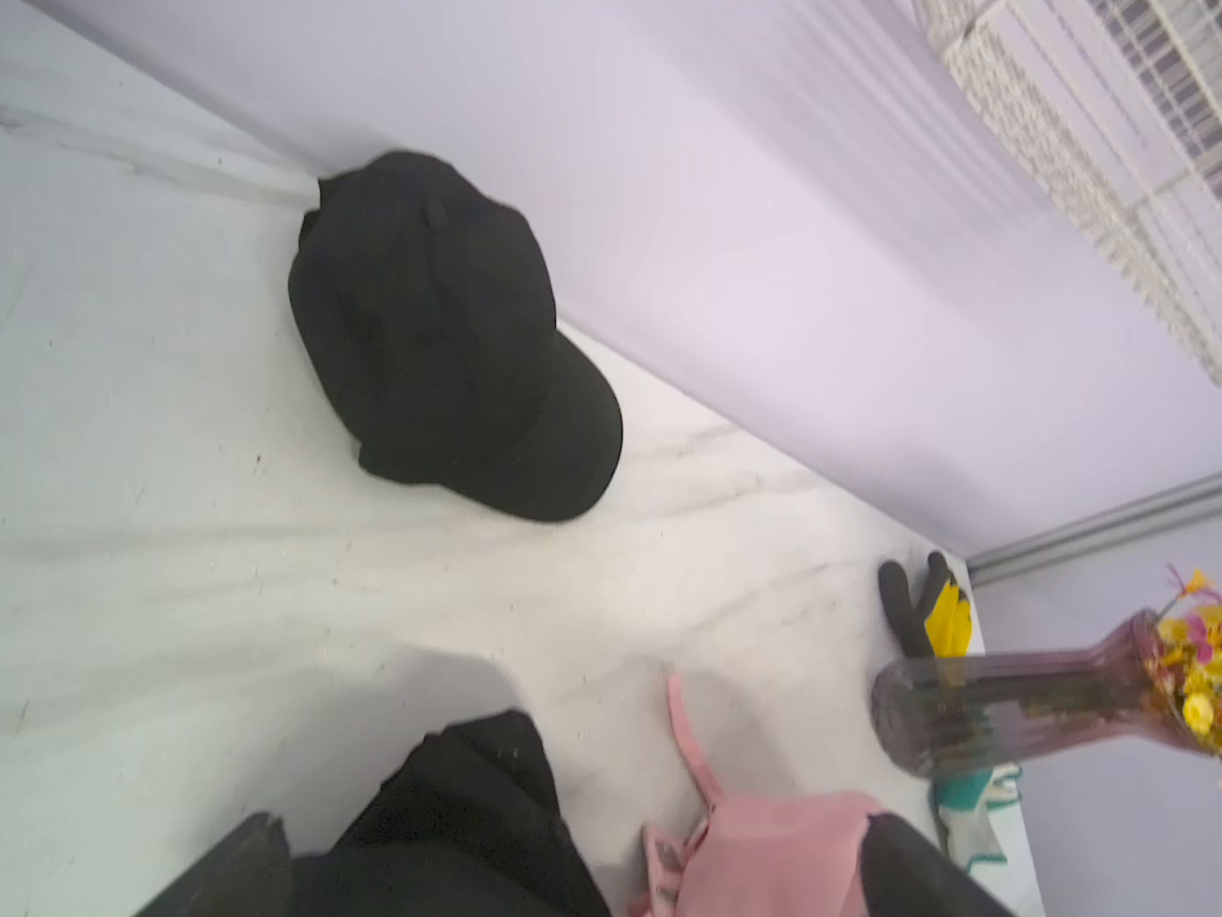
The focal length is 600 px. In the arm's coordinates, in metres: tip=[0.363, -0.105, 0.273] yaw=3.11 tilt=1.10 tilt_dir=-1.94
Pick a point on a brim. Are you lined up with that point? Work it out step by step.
Brim: pixel (544, 479)
Where the gripper would land if lowered vertically: (318, 867)
Error right in the image ≈ 0.119 m
Error up in the image ≈ 0.232 m
Image right, in the arm's axes = (cos(yaw), sin(yaw)) = (cos(3.11), sin(3.11)) = (-1.000, 0.032)
Image up, in the arm's axes = (-sin(yaw), cos(yaw)) = (-0.032, -1.000)
Move = error right × image right + error up × image up = 0.119 × (-1.000, 0.032) + 0.232 × (-0.032, -1.000) = (-0.126, -0.228) m
Target = tip + move = (0.363, -0.105) + (-0.126, -0.228) = (0.237, -0.333) m
Length of the move = √((-0.126)² + (-0.228)²) = 0.260 m
Lined up (within 0.02 m)? 0.260 ≥ 0.02, so no
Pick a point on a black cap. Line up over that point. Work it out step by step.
Black cap: pixel (473, 405)
Where the gripper would land if lowered vertically: (318, 867)
Error right in the image ≈ 0.042 m
Error up in the image ≈ 0.229 m
Image right, in the arm's axes = (cos(yaw), sin(yaw)) = (cos(3.11), sin(3.11)) = (-1.000, 0.032)
Image up, in the arm's axes = (-sin(yaw), cos(yaw)) = (-0.032, -1.000)
Move = error right × image right + error up × image up = 0.042 × (-1.000, 0.032) + 0.229 × (-0.032, -1.000) = (-0.049, -0.228) m
Target = tip + move = (0.363, -0.105) + (-0.049, -0.228) = (0.314, -0.333) m
Length of the move = √((-0.049)² + (-0.228)²) = 0.233 m
Lined up before moving (within 0.02 m)? 0.233 ≥ 0.02, so no
